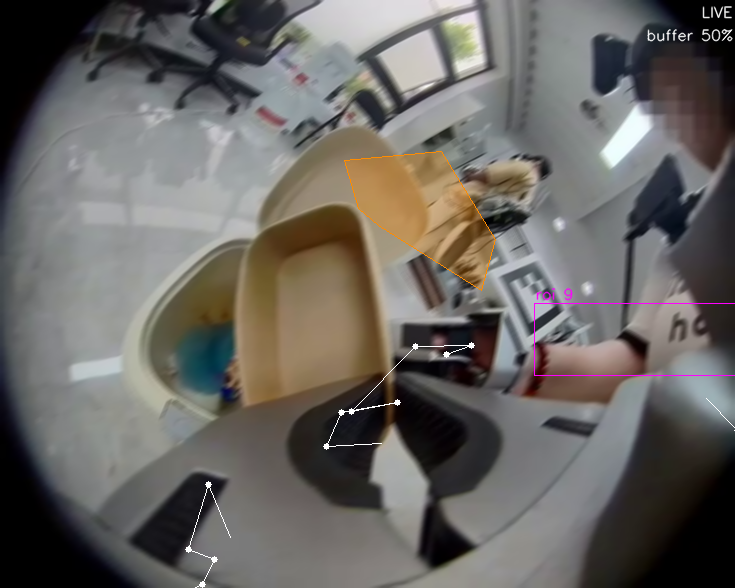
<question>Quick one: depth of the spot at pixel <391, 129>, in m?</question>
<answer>1.69 metres</answer>
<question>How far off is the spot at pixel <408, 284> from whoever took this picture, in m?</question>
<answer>2.10 metres</answer>
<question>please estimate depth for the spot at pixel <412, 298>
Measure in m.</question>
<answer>2.02 metres</answer>
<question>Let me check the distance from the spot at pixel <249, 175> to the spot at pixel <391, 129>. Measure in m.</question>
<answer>1.93 metres</answer>
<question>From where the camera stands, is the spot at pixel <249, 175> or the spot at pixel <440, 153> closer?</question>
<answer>the spot at pixel <249, 175></answer>
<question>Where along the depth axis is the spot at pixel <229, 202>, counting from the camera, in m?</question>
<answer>0.53 metres</answer>
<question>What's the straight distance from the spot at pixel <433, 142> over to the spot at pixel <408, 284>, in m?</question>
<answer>1.77 metres</answer>
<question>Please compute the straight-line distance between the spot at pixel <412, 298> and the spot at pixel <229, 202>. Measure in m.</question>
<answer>1.87 metres</answer>
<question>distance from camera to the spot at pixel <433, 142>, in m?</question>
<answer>1.65 metres</answer>
